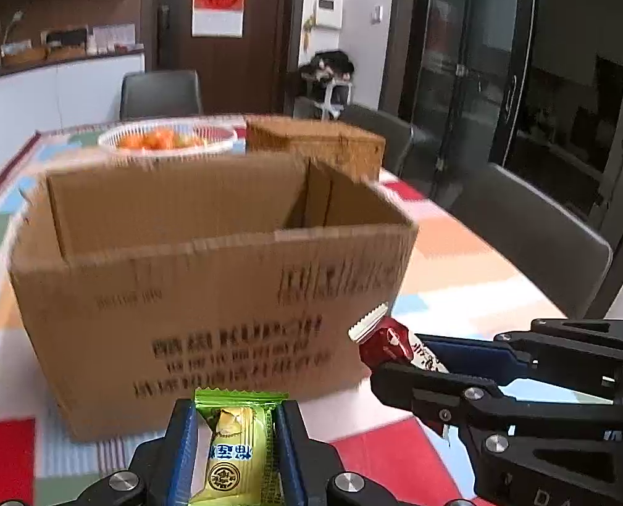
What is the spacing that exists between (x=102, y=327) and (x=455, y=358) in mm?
170

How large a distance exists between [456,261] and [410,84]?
172.1cm

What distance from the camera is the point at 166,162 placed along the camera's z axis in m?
0.28

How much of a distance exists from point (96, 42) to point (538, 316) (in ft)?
7.55

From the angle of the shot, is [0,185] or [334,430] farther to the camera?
[0,185]

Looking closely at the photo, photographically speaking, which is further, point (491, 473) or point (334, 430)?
point (334, 430)

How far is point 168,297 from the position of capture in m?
0.18

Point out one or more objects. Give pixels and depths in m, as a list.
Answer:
- open cardboard box (216, 297): 0.189 m
- red packet (386, 337): 0.141 m

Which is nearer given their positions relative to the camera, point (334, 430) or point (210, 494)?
point (210, 494)

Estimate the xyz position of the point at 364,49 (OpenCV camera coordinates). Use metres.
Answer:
(0.377, -1.255, 2.096)

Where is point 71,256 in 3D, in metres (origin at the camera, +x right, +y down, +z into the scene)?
(-0.198, -0.003, 0.273)

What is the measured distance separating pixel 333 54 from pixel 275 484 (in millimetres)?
2562

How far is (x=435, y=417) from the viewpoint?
0.12 metres

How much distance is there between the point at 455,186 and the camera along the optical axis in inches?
70.94

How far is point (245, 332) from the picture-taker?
0.21 metres

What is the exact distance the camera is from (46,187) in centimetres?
23.3

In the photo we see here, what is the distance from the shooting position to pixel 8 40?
55.12 inches

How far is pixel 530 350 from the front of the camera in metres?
0.15
